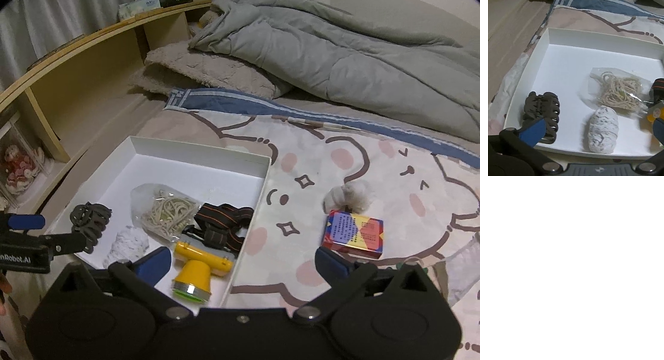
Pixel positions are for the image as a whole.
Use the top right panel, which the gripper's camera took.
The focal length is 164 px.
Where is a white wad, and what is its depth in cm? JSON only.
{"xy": [602, 129], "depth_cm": 24.5}
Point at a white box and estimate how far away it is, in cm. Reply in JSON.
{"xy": [604, 36], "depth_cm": 39.0}
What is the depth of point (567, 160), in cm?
24.2
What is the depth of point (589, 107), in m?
0.31
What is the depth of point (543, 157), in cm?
6.7
